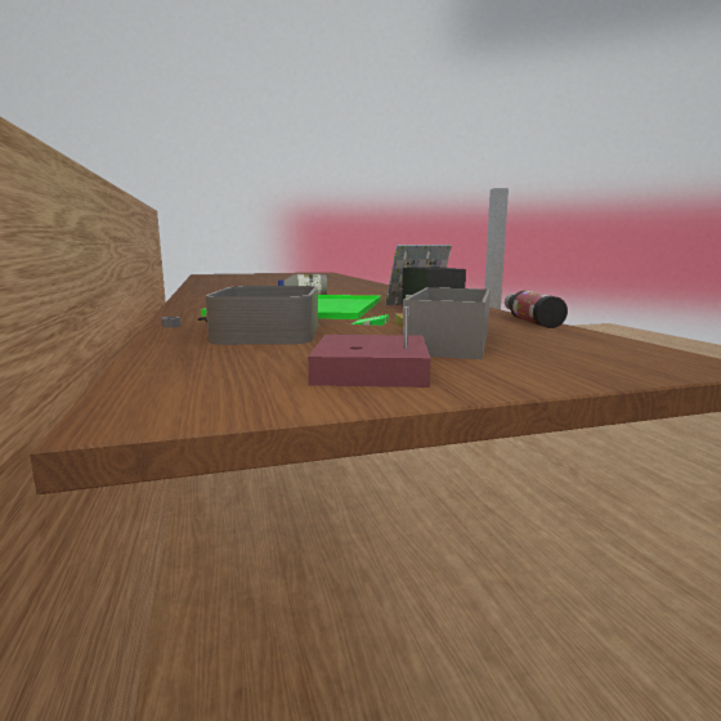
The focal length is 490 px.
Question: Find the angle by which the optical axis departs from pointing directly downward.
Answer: 77 degrees

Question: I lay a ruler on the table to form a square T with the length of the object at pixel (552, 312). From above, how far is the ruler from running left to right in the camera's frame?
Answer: 6 degrees

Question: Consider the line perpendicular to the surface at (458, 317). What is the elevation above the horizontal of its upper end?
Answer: 0 degrees

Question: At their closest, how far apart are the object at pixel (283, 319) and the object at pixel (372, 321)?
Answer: 0.05m

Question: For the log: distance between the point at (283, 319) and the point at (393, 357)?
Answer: 0.23m

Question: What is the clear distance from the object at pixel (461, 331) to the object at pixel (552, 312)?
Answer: 0.09m

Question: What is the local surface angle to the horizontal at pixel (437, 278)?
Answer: 90 degrees

